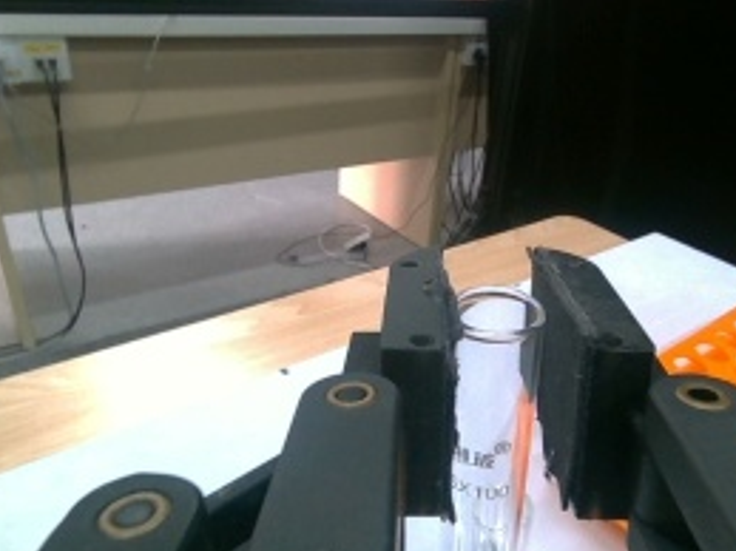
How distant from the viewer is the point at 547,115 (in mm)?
1383

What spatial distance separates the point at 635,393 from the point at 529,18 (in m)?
1.376

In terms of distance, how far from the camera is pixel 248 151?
1574mm

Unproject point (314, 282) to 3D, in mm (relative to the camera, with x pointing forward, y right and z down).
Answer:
(1811, -150, 22)

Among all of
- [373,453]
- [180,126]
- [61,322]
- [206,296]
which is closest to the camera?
[373,453]

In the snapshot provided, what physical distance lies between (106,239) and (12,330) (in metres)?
0.503

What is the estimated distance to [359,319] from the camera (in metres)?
0.450

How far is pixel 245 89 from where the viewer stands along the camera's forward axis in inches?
58.96

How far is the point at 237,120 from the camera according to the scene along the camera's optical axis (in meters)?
1.524

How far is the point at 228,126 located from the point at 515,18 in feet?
2.322

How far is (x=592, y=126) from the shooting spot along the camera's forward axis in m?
1.345

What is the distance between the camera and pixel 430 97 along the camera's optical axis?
1.771 m

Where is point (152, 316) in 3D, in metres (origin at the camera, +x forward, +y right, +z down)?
(1.625, -0.544, 0.106)

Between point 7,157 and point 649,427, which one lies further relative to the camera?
point 7,157

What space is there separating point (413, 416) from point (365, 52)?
163.2cm

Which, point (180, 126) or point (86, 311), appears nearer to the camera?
point (180, 126)

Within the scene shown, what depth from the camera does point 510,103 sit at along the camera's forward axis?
4.545 ft
